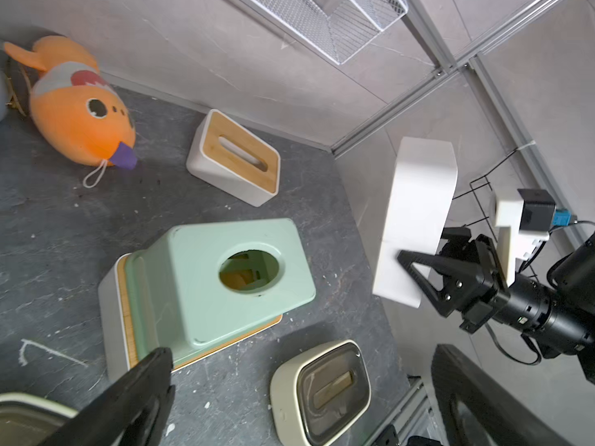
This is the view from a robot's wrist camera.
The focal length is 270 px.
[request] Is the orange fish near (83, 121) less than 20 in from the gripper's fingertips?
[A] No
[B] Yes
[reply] [B] Yes
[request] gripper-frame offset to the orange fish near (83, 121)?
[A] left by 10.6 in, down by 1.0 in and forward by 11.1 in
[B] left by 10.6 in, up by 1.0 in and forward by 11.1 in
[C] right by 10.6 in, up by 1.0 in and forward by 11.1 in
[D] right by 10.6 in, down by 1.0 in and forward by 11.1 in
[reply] [B] left by 10.6 in, up by 1.0 in and forward by 11.1 in
